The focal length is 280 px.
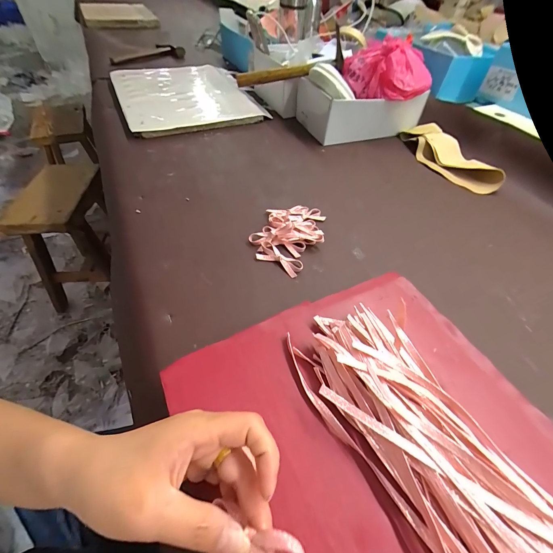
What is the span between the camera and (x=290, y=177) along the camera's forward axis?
530 mm

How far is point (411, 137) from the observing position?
62.0 centimetres

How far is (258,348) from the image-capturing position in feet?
0.925

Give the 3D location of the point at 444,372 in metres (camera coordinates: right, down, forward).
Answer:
(0.163, 0.094, 0.276)

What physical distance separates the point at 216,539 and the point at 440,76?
86.9 cm

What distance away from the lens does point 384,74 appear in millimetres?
535

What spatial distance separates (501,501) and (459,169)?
561 mm

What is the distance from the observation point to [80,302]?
3.832 ft

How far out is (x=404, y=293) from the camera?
33.4 cm

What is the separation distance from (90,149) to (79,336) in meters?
0.802

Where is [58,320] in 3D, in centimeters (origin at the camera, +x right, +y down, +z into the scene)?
(-87.7, 17.6, 114.2)

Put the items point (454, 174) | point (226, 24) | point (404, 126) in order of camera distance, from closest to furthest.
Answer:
point (454, 174)
point (404, 126)
point (226, 24)

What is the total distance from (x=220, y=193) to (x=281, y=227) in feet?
0.481

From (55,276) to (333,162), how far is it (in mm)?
1084

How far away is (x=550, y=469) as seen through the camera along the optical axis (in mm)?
228

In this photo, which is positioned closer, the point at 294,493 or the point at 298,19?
the point at 294,493

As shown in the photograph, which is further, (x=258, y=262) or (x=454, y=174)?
(x=454, y=174)

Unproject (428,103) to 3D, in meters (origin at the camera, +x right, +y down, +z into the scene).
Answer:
(0.348, -0.397, 0.651)

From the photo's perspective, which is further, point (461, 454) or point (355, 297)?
point (355, 297)

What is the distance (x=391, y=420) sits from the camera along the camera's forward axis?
0.217 meters

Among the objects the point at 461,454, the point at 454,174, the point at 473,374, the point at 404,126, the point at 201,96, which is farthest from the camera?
the point at 201,96

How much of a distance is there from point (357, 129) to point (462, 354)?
19.43 inches

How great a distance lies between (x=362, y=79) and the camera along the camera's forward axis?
1.843 feet
